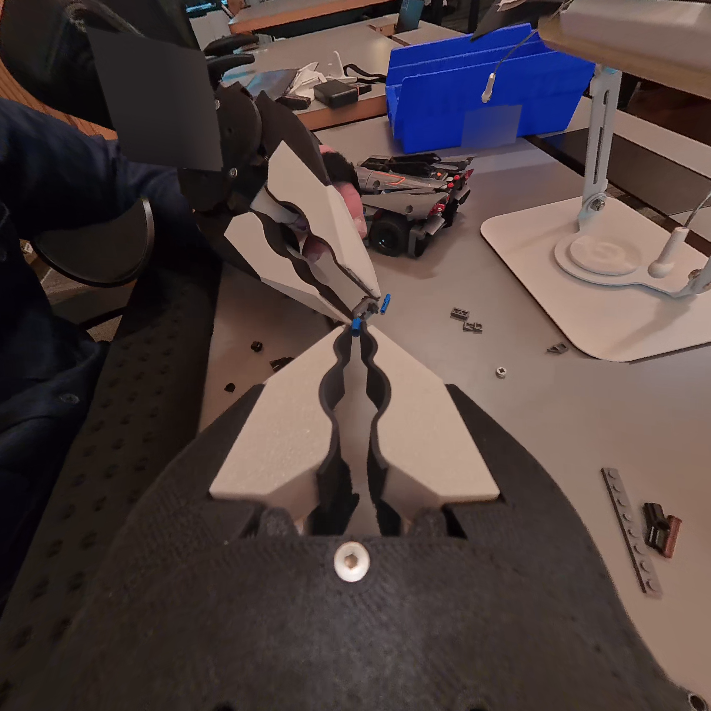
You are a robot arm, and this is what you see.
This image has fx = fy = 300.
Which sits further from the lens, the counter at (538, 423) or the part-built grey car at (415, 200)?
the part-built grey car
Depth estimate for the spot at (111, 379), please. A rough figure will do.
approx. 11 inches
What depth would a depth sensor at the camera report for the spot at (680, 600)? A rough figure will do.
approx. 6 inches
